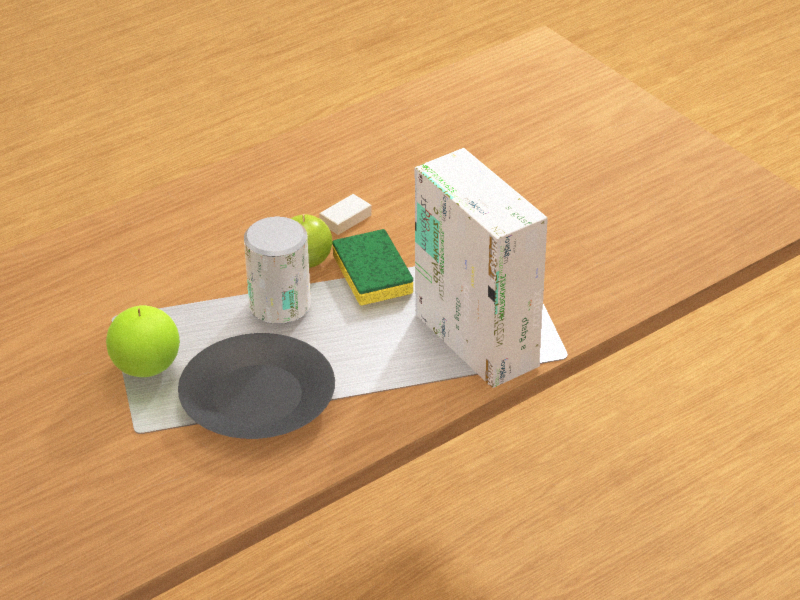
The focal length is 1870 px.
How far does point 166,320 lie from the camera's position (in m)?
2.126

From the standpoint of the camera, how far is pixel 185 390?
2109mm

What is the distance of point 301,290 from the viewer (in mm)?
2202

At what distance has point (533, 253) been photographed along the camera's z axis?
6.700ft

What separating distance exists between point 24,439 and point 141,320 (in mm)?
185

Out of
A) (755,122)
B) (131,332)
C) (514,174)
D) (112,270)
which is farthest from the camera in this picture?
(755,122)

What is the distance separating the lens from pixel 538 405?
122.89 inches

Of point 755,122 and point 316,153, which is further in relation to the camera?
point 755,122

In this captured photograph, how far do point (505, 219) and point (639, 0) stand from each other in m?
2.220

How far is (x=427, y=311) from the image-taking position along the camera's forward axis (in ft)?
7.227

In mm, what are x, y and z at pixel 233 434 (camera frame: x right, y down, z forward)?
(-183, 147, 2052)

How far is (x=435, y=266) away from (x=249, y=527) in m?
0.382

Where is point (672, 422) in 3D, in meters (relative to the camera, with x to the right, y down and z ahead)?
(0.449, 0.202, 3.087)

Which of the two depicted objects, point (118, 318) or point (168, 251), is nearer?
point (118, 318)

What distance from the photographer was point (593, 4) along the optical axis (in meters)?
4.112

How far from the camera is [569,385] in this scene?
3.159 meters

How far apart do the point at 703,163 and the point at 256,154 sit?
59.3 cm
